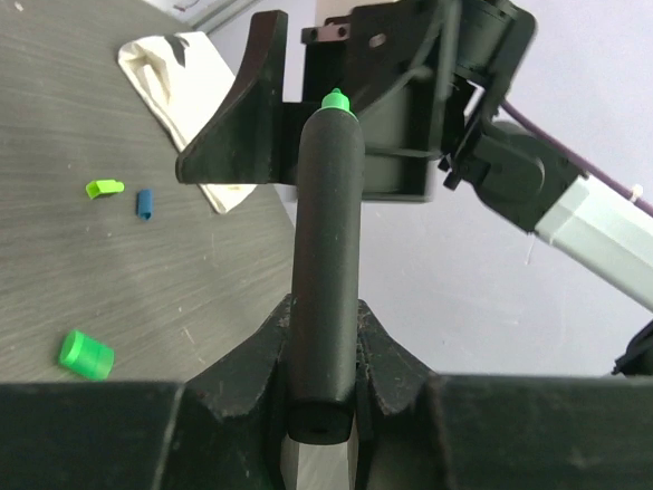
Comparing the spot at [149, 245] with the spot at [320, 440], the nearer to the camera is the spot at [320, 440].
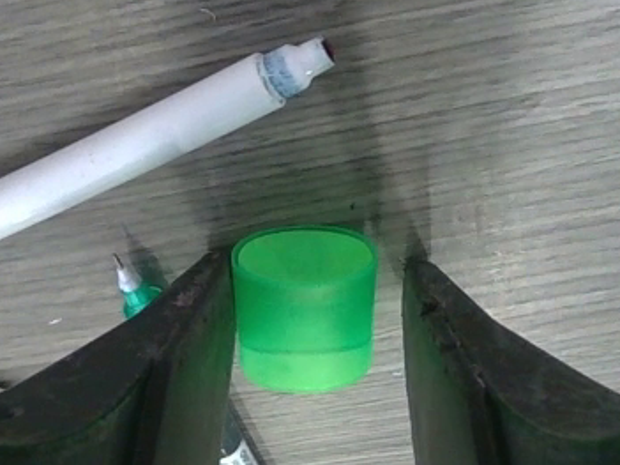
Comparing the spot at [113, 458] with the spot at [101, 131], the nearer to the camera is the spot at [113, 458].
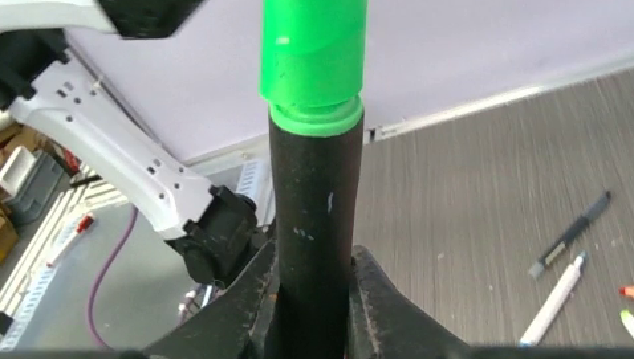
Comparing the spot at [124, 272] with the spot at [283, 264], the nearer to the camera is the spot at [283, 264].
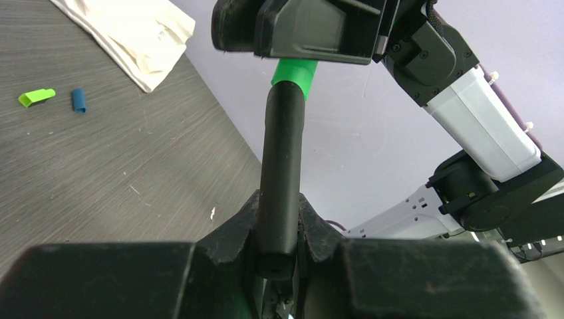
Comparing the spot at [493, 218] with the spot at [72, 176], the nearer to the camera is the spot at [72, 176].
